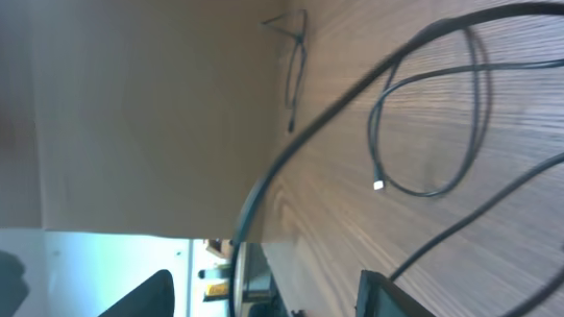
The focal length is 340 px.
### nearer the camera? the spot at <399, 273> or the spot at <209, 141>
the spot at <399, 273>

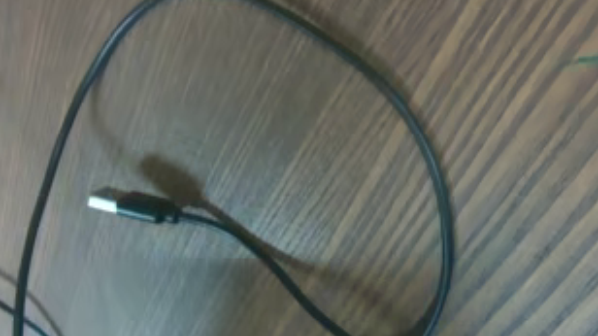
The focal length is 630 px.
### nearer the camera? the spot at <257, 216> or the spot at <35, 35>
the spot at <257, 216>

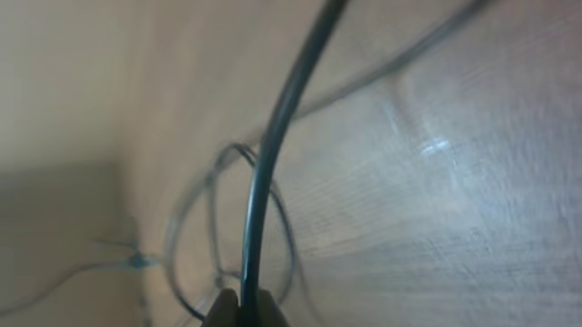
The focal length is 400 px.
### nearer the camera? the spot at <359, 60> or the spot at <46, 55>
the spot at <359, 60>

